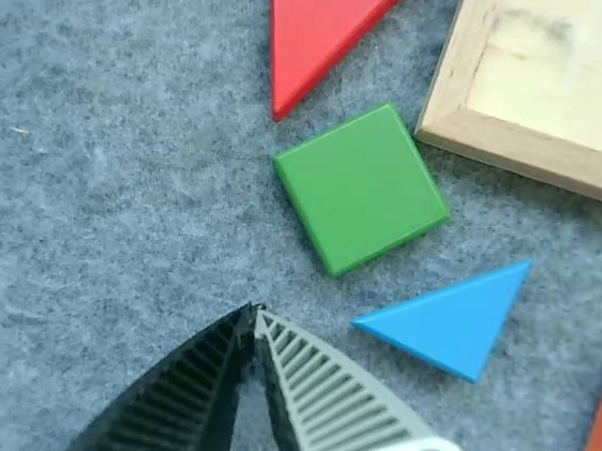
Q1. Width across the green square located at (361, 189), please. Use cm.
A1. 3.4 cm

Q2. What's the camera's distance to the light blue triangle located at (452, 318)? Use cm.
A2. 12.3 cm

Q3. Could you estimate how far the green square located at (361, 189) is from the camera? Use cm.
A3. 12.5 cm

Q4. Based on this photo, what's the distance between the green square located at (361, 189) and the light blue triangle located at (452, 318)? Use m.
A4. 0.040 m

